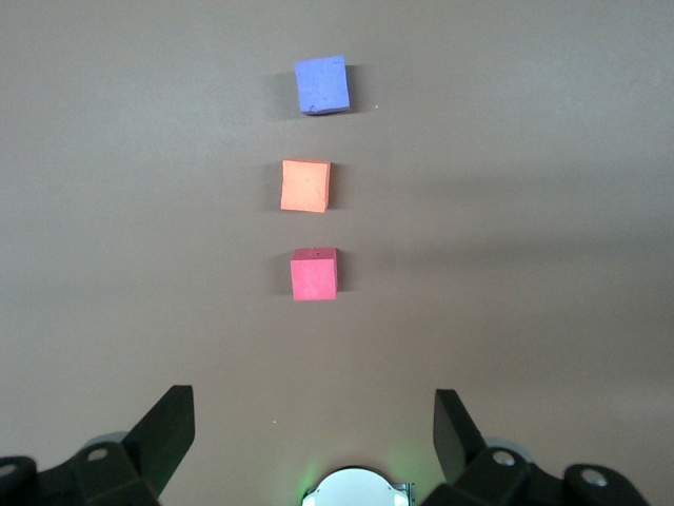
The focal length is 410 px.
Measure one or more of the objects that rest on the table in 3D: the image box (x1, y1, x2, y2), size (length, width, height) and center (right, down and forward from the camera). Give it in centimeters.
- pink cube: [291, 248, 337, 300]; [6.5, 6.2, 5.8]; [-3.1, 2.5, 59.2] cm

